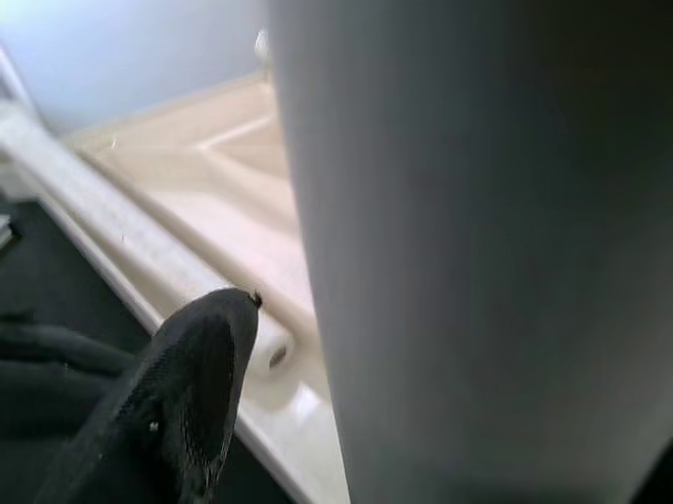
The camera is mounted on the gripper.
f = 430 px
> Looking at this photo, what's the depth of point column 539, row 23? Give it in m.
Close to 0.027 meters.
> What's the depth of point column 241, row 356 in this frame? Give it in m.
Somewhere near 0.083 meters.
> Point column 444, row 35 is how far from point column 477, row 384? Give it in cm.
3.3 centimeters
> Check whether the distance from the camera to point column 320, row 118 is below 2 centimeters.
no
